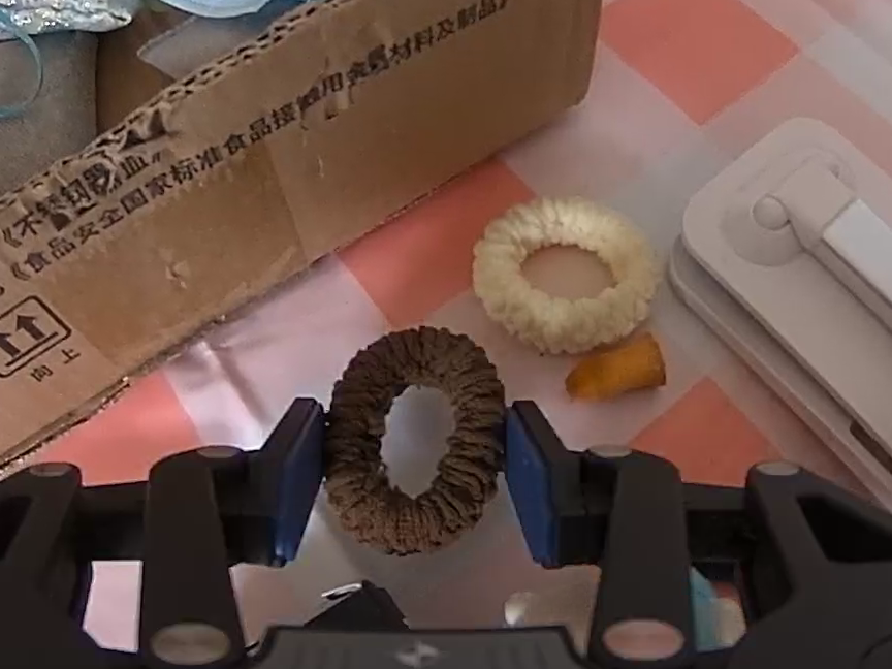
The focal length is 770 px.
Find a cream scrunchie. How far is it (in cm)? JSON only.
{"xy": [548, 322], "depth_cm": 18.4}
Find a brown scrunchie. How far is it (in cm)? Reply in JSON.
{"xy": [382, 517], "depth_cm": 14.1}
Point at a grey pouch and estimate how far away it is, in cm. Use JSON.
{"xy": [61, 121], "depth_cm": 19.9}
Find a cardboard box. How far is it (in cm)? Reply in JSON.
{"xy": [216, 182], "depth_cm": 15.3}
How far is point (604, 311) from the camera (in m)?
0.183
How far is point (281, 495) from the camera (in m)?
0.106
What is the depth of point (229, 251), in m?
0.171
